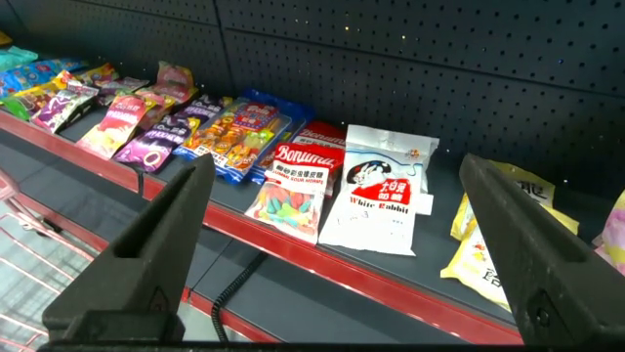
### Point (x=305, y=284) farther than point (x=180, y=26) by? A rough figure will do.
Roughly 145 millimetres.

### Could you check if point (x=270, y=320) is closer to the camera than 1300 millimetres?
Yes

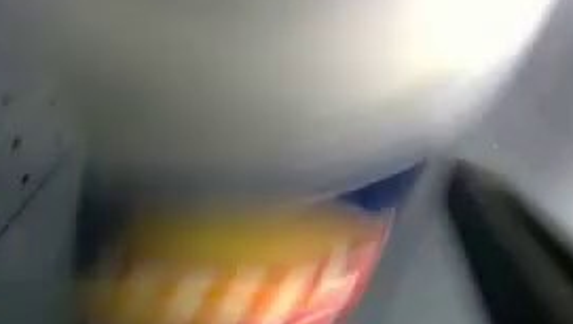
### Point (x=552, y=3) farther than point (x=24, y=106) by? A rough figure will do.
Roughly 144 millimetres.

### Could you check if point (x=442, y=244) is closer to the camera than 200 millimetres?
No

